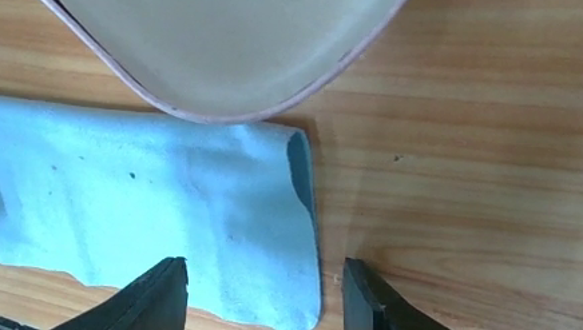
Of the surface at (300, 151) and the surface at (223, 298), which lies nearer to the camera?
The surface at (300, 151) is closer to the camera.

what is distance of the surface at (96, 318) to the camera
Around 9.8 centimeters.

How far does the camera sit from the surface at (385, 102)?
Somewhere near 12.6 centimeters.

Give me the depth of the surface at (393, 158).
Maybe 13.1 centimeters.

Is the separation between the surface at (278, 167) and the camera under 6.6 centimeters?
nope

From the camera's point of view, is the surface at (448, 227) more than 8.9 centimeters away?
yep

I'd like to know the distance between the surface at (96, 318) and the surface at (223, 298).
Best guess: 7.7 centimeters.

